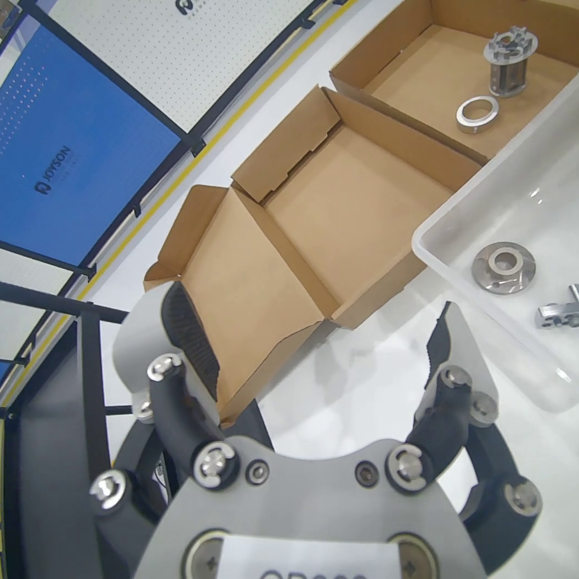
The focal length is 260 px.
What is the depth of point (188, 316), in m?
0.106
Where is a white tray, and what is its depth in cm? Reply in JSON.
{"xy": [575, 175], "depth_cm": 24.8}
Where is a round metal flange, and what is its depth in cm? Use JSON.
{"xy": [504, 268], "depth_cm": 25.4}
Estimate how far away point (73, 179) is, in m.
1.441
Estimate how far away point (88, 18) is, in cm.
103.9
